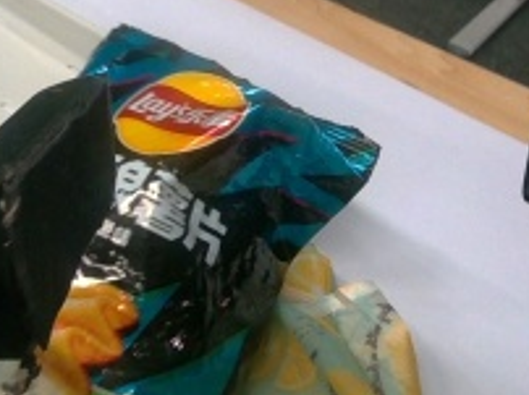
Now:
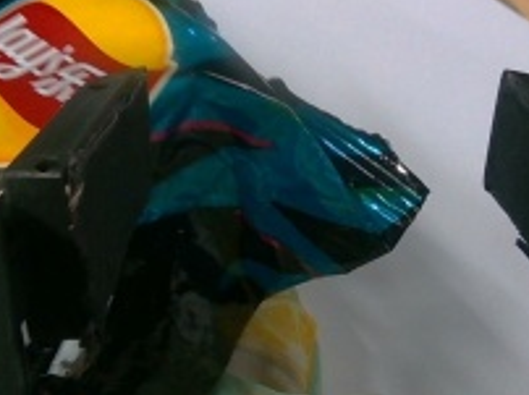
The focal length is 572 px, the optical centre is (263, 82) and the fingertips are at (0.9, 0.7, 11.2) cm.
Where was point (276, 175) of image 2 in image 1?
[302, 157]
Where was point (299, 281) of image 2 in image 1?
[318, 224]
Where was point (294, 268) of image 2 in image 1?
[316, 217]
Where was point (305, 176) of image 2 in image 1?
[318, 154]
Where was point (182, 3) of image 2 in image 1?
[238, 79]
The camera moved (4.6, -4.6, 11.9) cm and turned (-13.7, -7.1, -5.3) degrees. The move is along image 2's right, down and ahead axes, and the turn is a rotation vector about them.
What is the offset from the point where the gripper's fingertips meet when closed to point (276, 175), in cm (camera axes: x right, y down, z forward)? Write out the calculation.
In image 1: (302, 157)
Lens distortion: small
Corrected for the turn = (302, 157) rotated by (13.7, 7.1, 5.3) degrees = (373, 26)
Disparity in y = 26 − 175 = -149 px
Pixels from centre = 26 − 82 = -56 px
Depth = (focal length × move down − pixels from centre × move ahead) ÷ disparity = (572 × (-4.6) − (-56) × 11.9) ÷ (-149) = (-2631.2 − (-666.4)) ÷ (-149) = -1964.8 ÷ (-149) = 13.2 cm
Right of the camera = (x − centre x) × depth ÷ focal length = (276 − 263) × 13.2 ÷ 572 = 0.3 cm
Down from the camera = (y − centre y) × depth ÷ focal length = (175 − 82) × 13.2 ÷ 572 = 2.1 cm
From the fingertips = (right, down, depth) − fingertips = (0.3, 2.1, 13.2) − (0.9, 0.7, 11.2) = (-0.6, 1.4, 2.0) cm
Between the fingers? no
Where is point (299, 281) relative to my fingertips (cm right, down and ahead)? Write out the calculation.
In image 1: (318, 224)
Lens distortion: small
Corrected for the turn = (318, 224) rotated by (13.7, 7.1, 5.3) degrees = (381, 93)
Disparity in y = 93 − 281 = -188 px
Pixels from centre = 93 − 82 = 11 px
Depth = (focal length × move down − pixels from centre × move ahead) ÷ disparity = (572 × (-4.6) − 11 × 11.9) ÷ (-188) = (-2631.2 − 130.9) ÷ (-188) = -2762.1 ÷ (-188) = 14.7 cm
Right of the camera = (x − centre x) × depth ÷ focal length = (299 − 263) × 14.7 ÷ 572 = 0.9 cm
Down from the camera = (y − centre y) × depth ÷ focal length = (281 − 82) × 14.7 ÷ 572 = 5.1 cm
From the fingertips = (right, down, depth) − fingertips = (0.9, 5.1, 14.7) − (0.9, 0.7, 11.2) = (0.0, 4.4, 3.5) cm
Between the fingers? no
